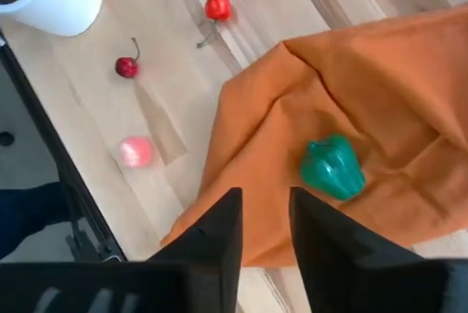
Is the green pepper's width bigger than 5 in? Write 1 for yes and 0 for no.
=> 0
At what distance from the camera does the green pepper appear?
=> 9.4 in
